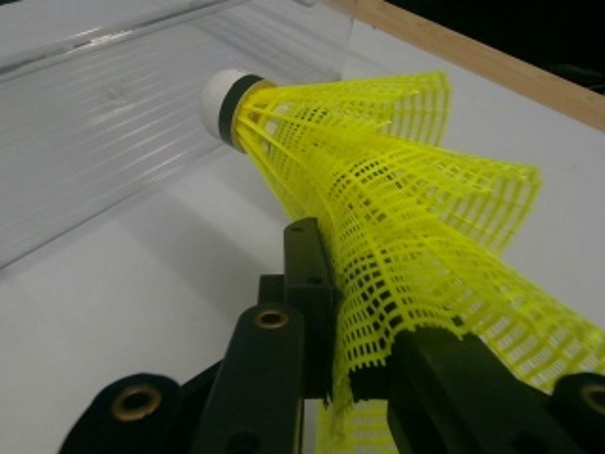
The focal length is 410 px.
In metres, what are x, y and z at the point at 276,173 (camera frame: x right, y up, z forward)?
(-0.007, 0.015, 0.113)

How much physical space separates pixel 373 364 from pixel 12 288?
0.156m

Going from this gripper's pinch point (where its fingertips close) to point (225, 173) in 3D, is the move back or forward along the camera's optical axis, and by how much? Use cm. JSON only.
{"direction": "forward", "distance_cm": 10.1}

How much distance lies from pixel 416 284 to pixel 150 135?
19.4 cm

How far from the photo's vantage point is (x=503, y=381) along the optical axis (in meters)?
0.057

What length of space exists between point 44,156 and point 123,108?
0.053 metres

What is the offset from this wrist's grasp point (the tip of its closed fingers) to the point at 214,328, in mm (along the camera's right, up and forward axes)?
(-40, -33, 47)

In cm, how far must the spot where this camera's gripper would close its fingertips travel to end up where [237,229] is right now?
8.6

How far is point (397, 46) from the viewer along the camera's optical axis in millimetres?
321

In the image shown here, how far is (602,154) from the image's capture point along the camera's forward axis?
0.260 m

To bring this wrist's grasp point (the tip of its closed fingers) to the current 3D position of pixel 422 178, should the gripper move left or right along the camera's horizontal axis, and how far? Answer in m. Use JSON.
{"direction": "right", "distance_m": 0.022}

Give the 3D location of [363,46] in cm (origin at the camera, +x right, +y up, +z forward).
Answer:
(4.7, 13.8, 31.5)

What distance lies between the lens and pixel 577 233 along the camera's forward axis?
0.704 feet

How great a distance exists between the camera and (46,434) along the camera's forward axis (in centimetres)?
13.0

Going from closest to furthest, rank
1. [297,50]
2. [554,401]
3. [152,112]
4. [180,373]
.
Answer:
[554,401]
[180,373]
[152,112]
[297,50]

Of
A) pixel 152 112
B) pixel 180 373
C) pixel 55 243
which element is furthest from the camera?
pixel 152 112

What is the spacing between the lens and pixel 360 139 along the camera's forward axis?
0.101 meters

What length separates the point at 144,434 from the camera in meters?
0.049

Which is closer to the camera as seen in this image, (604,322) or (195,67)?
(604,322)

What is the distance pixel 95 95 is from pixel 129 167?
0.226 feet

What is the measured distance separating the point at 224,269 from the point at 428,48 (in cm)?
28.9

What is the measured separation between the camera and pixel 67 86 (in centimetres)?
24.5

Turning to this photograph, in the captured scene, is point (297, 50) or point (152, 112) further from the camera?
point (297, 50)

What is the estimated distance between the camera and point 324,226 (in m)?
0.093

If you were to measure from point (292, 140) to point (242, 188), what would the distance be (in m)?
0.104

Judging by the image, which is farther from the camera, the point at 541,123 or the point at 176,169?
the point at 541,123

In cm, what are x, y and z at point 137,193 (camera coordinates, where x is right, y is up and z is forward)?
(-8.1, 1.6, 19.8)
